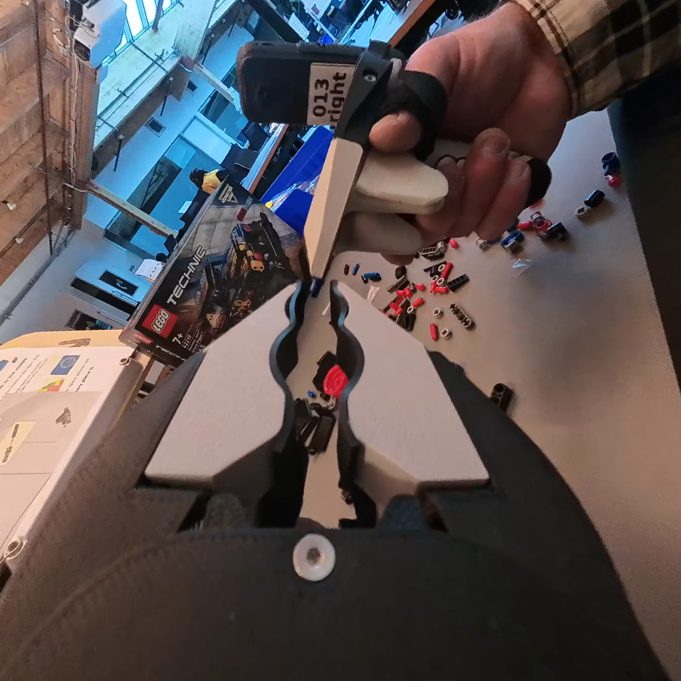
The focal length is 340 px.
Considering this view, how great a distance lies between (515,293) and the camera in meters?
0.24

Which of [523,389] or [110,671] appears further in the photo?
[523,389]

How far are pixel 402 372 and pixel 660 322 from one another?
0.525ft

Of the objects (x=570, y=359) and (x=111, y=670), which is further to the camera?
(x=570, y=359)

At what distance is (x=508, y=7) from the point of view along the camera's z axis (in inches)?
6.94

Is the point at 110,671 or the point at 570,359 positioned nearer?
the point at 110,671

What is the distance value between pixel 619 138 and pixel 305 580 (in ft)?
0.98

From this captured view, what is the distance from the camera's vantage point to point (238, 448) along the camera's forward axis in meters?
0.07

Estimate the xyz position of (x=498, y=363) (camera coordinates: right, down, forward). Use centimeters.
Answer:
(10.0, 1.3, 22.8)

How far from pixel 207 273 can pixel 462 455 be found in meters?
0.41

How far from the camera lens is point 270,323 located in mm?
105

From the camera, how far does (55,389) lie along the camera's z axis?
376 millimetres

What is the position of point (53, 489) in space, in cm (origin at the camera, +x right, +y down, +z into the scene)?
(-25.2, 12.9, 28.9)

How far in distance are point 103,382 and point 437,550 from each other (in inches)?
17.25

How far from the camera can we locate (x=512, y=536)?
0.06 meters

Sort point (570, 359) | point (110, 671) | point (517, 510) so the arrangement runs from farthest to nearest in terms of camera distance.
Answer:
1. point (570, 359)
2. point (517, 510)
3. point (110, 671)

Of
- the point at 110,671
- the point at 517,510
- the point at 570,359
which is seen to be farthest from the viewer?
the point at 570,359

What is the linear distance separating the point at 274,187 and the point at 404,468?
753 millimetres

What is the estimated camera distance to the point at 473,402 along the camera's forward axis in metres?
0.08

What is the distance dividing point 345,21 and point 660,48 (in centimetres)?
547.8

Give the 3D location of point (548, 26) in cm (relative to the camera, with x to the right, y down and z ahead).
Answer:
(10.5, -16.1, 17.2)

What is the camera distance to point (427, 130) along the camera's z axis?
15.4cm

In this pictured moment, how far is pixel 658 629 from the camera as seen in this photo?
0.439 feet
